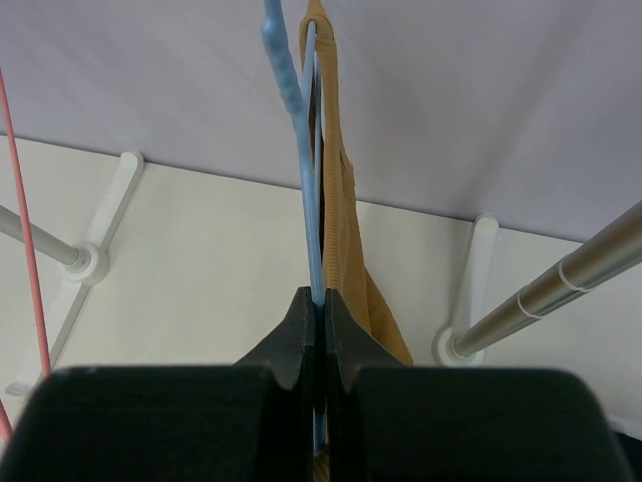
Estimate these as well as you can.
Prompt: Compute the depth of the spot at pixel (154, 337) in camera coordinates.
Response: 520 millimeters

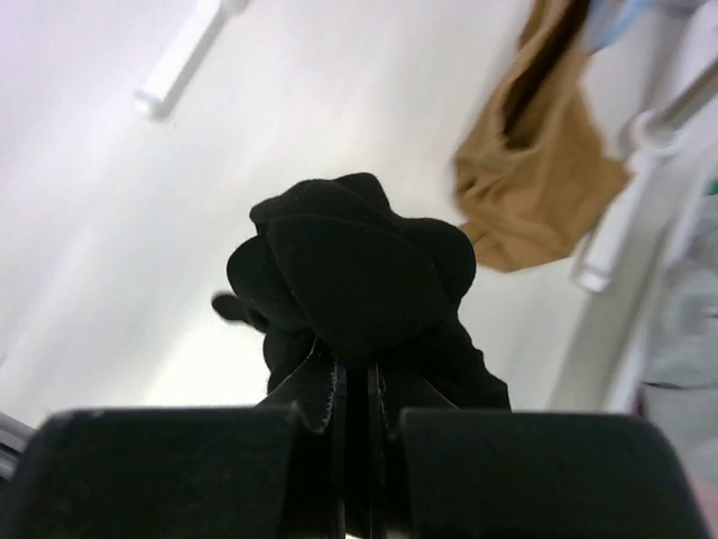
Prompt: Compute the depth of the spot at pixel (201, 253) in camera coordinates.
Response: 457 millimeters

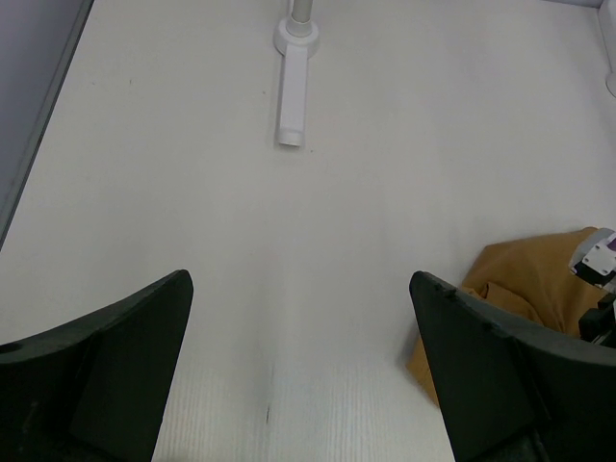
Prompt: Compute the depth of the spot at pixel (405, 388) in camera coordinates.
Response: 374 millimeters

